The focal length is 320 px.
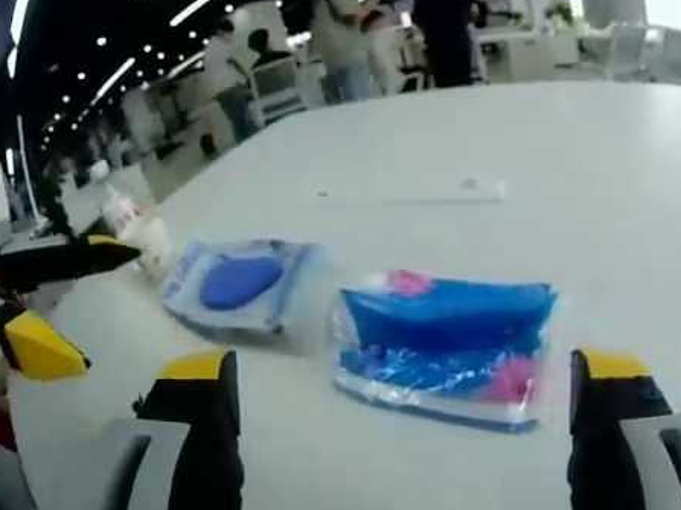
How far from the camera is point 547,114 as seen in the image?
439 millimetres

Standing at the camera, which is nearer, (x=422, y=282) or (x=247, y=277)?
(x=422, y=282)

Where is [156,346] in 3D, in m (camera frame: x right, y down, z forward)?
(-0.197, 0.100, 0.292)

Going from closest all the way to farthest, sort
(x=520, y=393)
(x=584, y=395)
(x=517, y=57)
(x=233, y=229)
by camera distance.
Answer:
(x=584, y=395) → (x=520, y=393) → (x=233, y=229) → (x=517, y=57)

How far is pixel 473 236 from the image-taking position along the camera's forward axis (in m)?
0.272

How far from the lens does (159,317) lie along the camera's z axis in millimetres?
330

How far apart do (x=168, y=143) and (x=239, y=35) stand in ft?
8.410

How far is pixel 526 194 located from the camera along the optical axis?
0.292m

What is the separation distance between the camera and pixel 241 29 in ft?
9.383

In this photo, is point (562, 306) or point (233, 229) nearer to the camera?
point (562, 306)

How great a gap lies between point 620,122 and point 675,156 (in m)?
0.147

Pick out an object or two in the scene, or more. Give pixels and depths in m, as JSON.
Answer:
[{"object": "thin white strip", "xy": [418, 194], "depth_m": 0.360}]

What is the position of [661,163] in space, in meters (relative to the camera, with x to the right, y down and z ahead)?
(0.390, -0.101, 0.236)

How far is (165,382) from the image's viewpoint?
0.082 m

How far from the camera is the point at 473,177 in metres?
0.352

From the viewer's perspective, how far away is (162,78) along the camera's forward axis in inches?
164.17

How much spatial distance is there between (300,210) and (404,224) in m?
0.155
